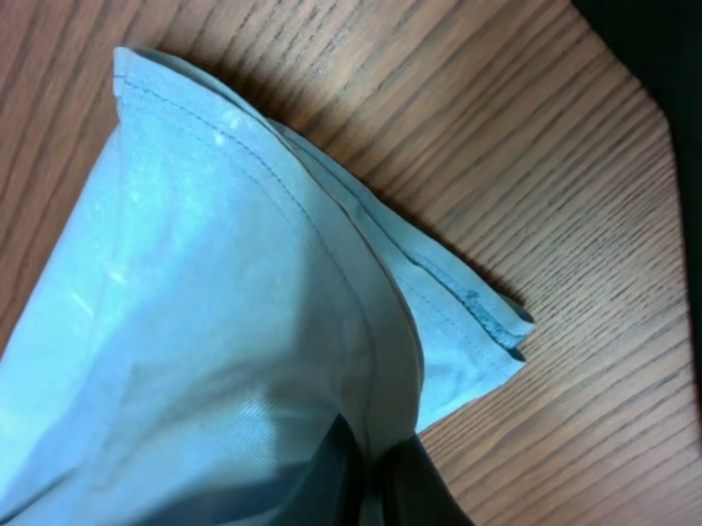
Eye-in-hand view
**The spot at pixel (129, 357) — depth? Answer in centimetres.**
About 20.7 centimetres.

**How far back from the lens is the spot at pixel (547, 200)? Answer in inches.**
About 6.8 inches.

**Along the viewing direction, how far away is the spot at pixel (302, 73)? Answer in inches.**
About 6.5 inches.

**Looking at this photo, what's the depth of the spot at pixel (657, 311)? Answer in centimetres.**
About 18.6 centimetres.

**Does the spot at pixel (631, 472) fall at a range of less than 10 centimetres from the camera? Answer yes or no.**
No.

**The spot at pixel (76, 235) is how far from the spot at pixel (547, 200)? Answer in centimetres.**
About 18.5 centimetres.

